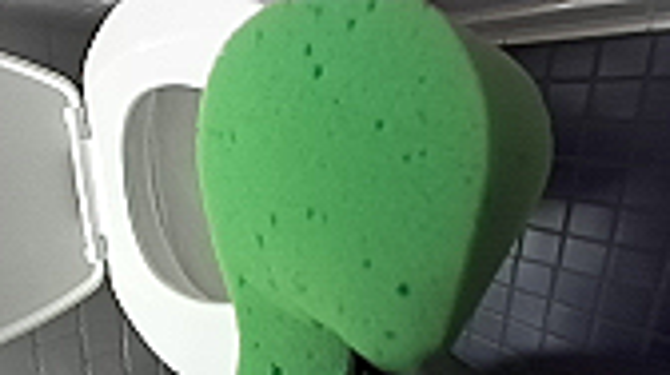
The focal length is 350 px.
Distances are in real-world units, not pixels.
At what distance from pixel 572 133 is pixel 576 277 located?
19.8 centimetres

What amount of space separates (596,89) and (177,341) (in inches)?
23.02

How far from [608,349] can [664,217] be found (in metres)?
0.190

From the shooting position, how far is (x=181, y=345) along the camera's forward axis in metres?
0.361

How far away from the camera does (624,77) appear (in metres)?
0.423

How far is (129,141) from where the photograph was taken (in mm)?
415

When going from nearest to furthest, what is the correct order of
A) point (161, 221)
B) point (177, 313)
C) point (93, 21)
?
1. point (177, 313)
2. point (161, 221)
3. point (93, 21)

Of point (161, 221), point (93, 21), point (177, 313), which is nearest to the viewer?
point (177, 313)

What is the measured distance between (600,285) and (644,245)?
2.90 inches

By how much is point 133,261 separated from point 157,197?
0.088m

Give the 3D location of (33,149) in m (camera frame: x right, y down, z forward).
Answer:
(-0.362, -0.051, 0.429)

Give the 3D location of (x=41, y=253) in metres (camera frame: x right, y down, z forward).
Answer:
(-0.360, 0.080, 0.438)

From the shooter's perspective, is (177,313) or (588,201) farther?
(588,201)

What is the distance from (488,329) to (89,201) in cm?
62.6

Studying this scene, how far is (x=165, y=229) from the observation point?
46.1 centimetres

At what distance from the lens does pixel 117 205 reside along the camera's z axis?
0.431 metres

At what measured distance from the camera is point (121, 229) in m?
0.432

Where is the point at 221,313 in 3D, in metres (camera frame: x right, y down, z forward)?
(-0.098, 0.115, 0.326)

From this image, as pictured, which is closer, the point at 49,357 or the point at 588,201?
the point at 588,201

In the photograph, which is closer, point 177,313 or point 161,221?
point 177,313

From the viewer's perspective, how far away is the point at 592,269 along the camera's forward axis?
1.532 feet

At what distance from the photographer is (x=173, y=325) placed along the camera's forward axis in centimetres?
37.2

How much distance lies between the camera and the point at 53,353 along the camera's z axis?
70.8 cm
